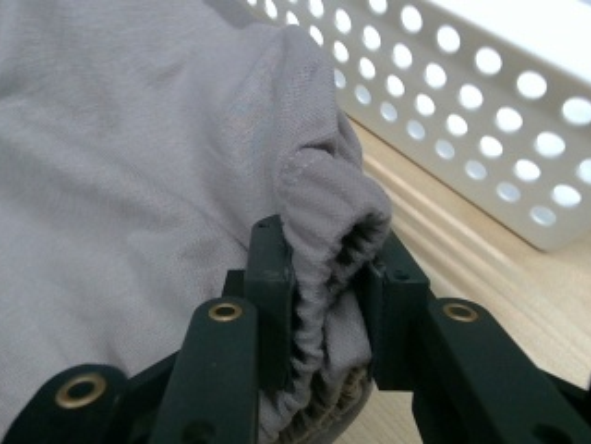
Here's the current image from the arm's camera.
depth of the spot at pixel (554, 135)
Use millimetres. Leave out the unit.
129

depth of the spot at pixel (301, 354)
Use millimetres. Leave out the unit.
81

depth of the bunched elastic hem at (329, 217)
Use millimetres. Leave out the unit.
80

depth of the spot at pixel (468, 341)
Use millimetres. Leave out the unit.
65

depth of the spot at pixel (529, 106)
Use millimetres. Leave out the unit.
128

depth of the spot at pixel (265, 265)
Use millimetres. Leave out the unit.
79

